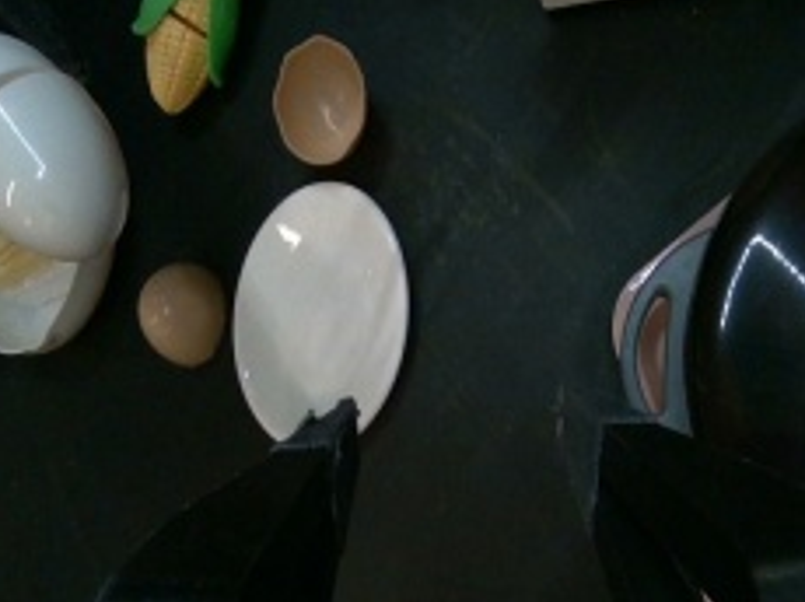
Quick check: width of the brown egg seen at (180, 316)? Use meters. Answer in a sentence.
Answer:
The width across the brown egg seen at (180, 316) works out to 0.044 meters.
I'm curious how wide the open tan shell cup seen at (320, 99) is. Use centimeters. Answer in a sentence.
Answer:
The real-world width of the open tan shell cup seen at (320, 99) is close to 4.6 centimeters.
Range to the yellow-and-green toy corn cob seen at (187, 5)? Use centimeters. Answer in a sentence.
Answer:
Seen from the camera, the yellow-and-green toy corn cob seen at (187, 5) lies at a depth of 28.7 centimeters.
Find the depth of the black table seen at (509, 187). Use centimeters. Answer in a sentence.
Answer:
Looking through the camera, the black table seen at (509, 187) is about 24.9 centimeters away.
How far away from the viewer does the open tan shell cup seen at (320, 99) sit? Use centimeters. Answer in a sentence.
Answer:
The open tan shell cup seen at (320, 99) is at a depth of 26.7 centimeters.
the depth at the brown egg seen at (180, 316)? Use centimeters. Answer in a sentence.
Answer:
The distance between the lens and the brown egg seen at (180, 316) is 28.8 centimeters.
